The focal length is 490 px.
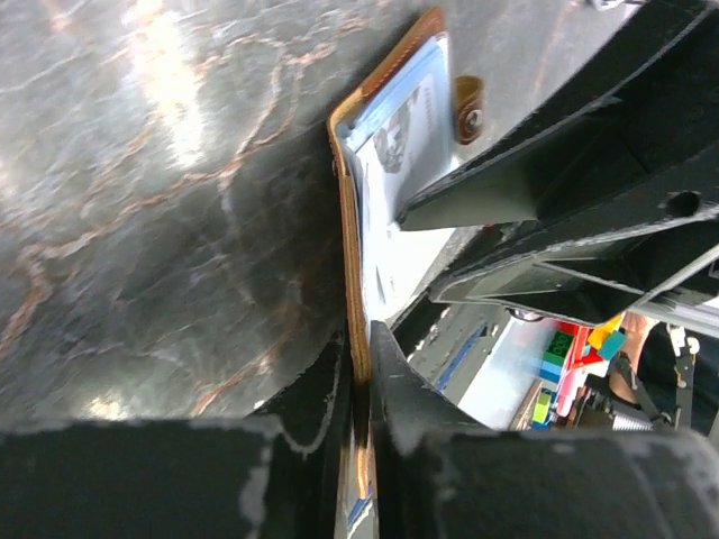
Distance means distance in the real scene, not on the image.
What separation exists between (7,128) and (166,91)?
0.032 metres

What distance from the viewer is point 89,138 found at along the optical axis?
94 millimetres

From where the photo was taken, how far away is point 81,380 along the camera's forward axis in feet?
0.351

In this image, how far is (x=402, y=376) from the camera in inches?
3.82

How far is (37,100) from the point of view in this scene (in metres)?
0.085

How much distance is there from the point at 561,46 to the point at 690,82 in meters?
0.225

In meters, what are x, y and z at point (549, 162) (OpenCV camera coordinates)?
(0.071, -0.040, 0.180)

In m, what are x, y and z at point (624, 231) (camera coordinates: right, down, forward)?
(0.083, -0.012, 0.150)

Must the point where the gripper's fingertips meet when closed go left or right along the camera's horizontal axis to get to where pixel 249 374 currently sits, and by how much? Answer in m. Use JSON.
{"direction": "left", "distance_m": 0.036}

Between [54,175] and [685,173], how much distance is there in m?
0.165

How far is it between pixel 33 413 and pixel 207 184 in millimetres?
62

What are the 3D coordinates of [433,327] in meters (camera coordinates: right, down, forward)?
(0.044, 0.035, 0.290)

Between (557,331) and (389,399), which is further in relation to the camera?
(557,331)

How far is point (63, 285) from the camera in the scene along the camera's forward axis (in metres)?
0.098

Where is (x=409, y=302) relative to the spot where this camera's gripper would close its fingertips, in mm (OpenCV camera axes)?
(25, -2, 97)

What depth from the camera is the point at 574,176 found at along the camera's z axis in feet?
0.634

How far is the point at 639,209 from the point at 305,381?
0.118 metres

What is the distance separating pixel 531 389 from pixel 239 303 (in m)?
0.701

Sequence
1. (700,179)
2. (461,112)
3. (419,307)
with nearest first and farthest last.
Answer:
(700,179) < (461,112) < (419,307)

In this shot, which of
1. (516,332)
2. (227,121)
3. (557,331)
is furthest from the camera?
(557,331)

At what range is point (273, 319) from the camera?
159 mm

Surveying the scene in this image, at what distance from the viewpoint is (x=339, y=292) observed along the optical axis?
0.623 ft

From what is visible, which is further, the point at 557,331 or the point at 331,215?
the point at 557,331

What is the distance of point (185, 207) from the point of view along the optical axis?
0.118 meters

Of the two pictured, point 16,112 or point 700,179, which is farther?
point 700,179

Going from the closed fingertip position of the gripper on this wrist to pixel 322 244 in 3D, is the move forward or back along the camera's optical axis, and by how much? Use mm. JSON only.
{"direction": "forward", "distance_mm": 22}

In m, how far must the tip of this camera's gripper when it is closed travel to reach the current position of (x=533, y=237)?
0.065
